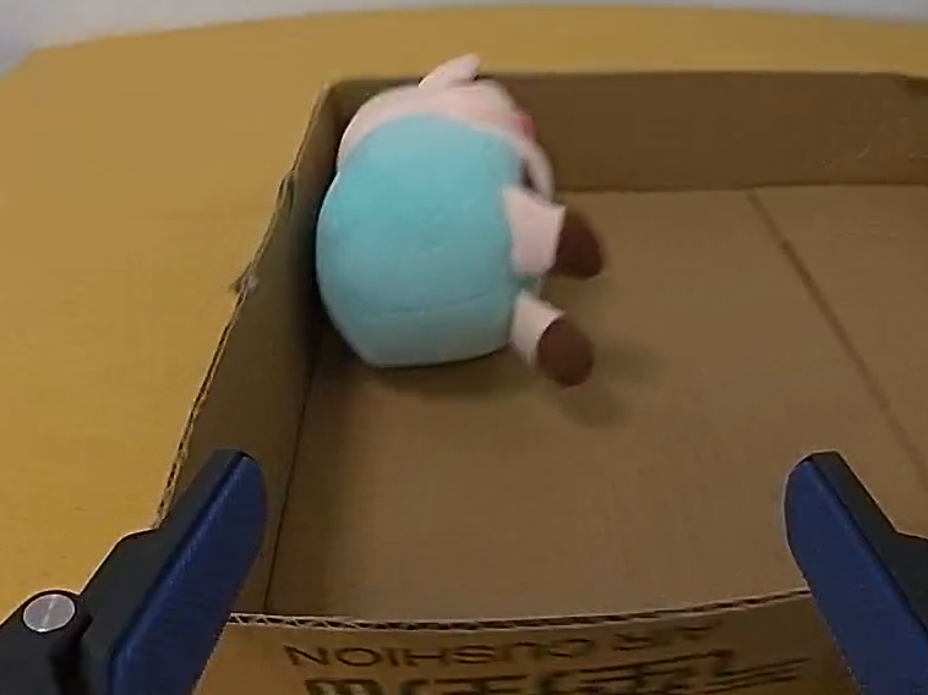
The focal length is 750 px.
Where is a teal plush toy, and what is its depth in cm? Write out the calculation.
Location: (445, 226)
Opposite edges: (323, 202), (590, 228)
Apparent size = √((590 - 323)² + (228 - 202)²) = 268 px
Physical size ≈ 10.4 cm
Distance from the camera = focal length × physical size / apparent size = 750 × 10.4 / 268 = 29.1 cm
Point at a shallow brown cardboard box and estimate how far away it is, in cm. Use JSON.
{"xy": [498, 563], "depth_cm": 24.4}
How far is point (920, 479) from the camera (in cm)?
27.1
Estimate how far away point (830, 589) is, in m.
0.09
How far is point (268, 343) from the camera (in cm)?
25.7
